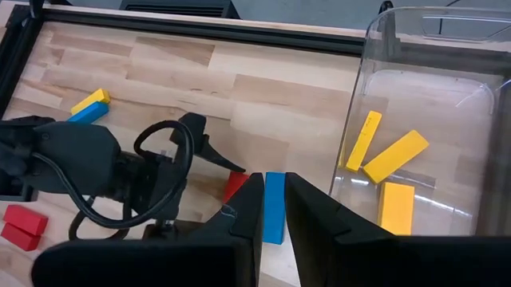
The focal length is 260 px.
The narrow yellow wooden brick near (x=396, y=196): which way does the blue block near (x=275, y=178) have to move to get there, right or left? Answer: right
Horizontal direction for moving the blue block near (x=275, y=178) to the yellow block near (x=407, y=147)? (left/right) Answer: right
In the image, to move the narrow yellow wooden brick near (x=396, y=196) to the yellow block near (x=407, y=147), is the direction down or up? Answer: up
